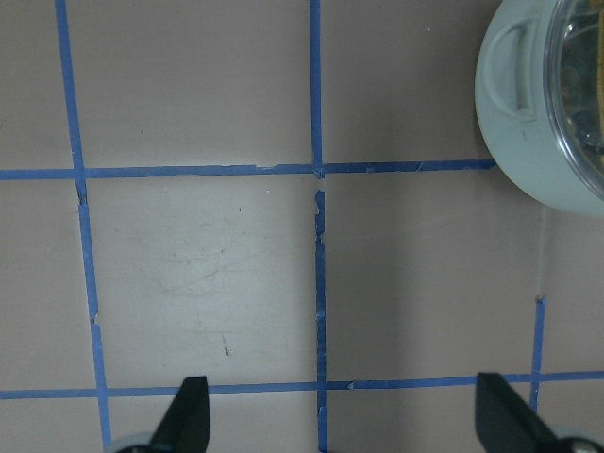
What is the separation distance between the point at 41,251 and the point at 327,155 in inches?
12.22

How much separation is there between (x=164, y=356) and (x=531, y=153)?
0.408 meters

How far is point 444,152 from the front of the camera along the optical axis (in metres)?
0.445

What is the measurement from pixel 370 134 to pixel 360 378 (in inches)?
10.44

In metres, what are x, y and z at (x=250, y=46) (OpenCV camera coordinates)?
(-0.052, -0.175, 0.423)

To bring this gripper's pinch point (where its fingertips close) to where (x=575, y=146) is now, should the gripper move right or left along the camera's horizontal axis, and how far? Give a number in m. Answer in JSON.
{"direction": "right", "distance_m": 0.180}

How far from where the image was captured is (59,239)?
451 mm

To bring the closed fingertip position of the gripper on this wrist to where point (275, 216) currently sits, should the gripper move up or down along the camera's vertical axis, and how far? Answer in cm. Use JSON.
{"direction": "up", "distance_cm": 6.9}

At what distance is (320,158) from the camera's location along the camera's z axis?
0.443 metres

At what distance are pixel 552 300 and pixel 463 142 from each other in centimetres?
20.0

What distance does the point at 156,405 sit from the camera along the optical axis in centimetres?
48.5

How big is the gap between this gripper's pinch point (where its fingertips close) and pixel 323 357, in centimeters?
33.0

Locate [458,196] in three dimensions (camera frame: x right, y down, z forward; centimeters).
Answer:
(15.9, -3.3, 45.3)

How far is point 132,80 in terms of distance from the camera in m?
0.426

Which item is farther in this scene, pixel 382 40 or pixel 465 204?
pixel 465 204

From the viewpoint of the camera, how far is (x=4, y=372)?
0.474 m

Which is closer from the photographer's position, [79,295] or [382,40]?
[382,40]

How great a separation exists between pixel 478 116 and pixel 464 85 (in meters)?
0.046

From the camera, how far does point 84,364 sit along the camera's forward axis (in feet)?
1.558

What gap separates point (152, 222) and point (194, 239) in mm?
46

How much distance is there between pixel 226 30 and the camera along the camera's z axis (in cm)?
42.0

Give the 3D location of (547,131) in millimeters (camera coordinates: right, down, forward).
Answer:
(174, -69, 313)

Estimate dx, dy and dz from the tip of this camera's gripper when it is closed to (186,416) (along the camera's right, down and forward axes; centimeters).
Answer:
(-4.5, -0.5, -4.0)

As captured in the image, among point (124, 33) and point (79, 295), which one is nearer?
point (124, 33)

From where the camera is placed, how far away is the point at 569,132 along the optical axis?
30.9 cm
